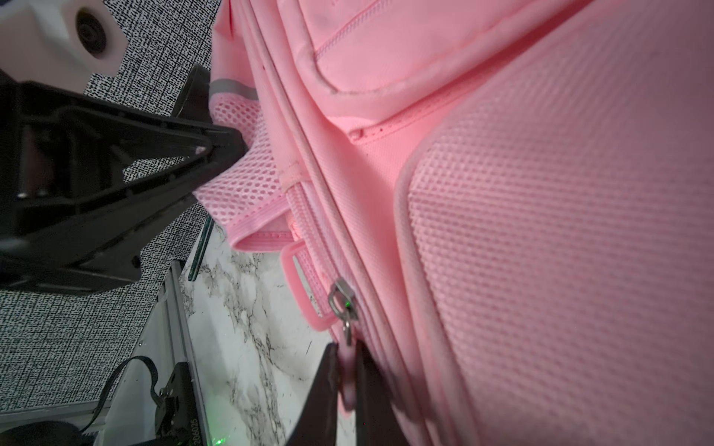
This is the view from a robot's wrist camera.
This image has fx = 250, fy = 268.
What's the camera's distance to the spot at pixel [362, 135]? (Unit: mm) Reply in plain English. Along the camera's viewing axis, the spot at pixel [362, 135] is 93 mm out.
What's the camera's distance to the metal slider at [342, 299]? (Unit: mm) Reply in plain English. Along the camera's viewing axis, the metal slider at [342, 299] is 85 mm out.
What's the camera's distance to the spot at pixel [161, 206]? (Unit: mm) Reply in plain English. Along the camera's viewing axis, the spot at pixel [161, 206] is 111 mm out.
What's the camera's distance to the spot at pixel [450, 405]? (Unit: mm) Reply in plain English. Along the camera's viewing axis, the spot at pixel [450, 405] is 62 mm out.
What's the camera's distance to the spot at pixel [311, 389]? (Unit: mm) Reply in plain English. Along the camera's viewing axis, the spot at pixel [311, 389] is 71 mm out.
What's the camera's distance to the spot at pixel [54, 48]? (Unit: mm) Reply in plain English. Along the camera's viewing axis, the spot at pixel [54, 48] is 114 mm out.
